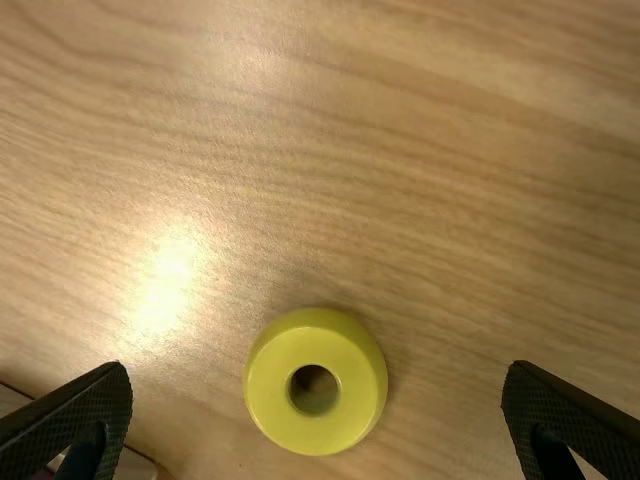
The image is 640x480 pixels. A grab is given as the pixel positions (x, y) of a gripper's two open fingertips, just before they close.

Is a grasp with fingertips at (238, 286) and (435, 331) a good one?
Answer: No

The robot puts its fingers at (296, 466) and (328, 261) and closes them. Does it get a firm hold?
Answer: Yes

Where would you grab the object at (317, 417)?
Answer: [[225, 340], [416, 396]]

